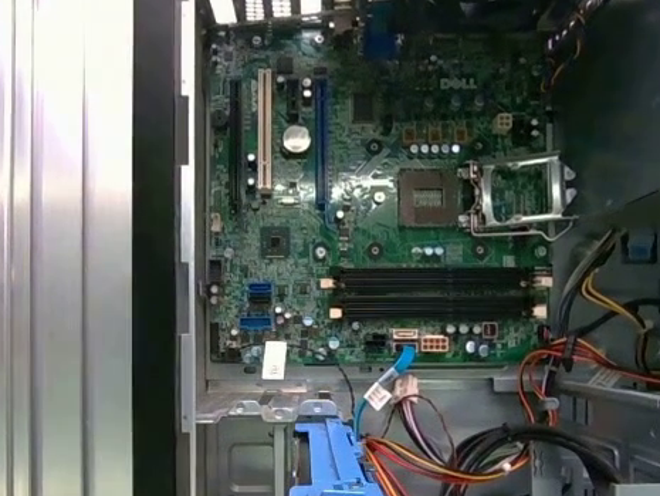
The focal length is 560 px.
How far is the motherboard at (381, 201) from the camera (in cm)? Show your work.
Real size: about 22.9 cm
Endpoints: (378, 363), (385, 40)
Size in the image = sqrt((385 - 378)^2 + (363 - 40)^2) = 323 px
Depth = focal length * real size / size in the image = 560 * 22.9 / 323 = 39.7 cm
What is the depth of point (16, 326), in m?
0.424
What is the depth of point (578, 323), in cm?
40.9
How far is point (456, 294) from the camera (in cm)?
39.7
